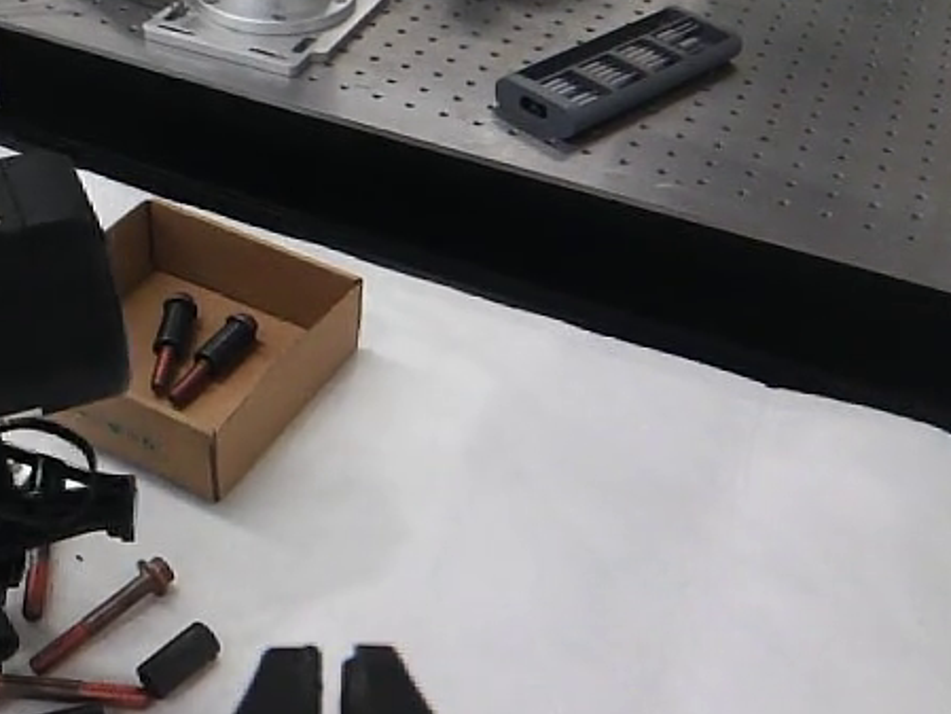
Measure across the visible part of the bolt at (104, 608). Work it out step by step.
True span ~ 7.0 cm
Endpoints: (32, 657), (168, 567)
Apparent span = sqrt((168 - 32)**2 + (657 - 567)**2) = 163 px
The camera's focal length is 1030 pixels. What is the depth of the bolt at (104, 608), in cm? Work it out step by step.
Depth = focal length * true span / apparent span = 1030 * 7.0 / 163 = 44.2 cm
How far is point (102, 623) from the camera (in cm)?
46.3
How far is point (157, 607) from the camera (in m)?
0.477
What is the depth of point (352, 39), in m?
0.752
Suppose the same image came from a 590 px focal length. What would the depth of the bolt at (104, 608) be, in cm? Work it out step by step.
Depth = focal length * true span / apparent span = 590 * 7.0 / 163 = 25.3 cm
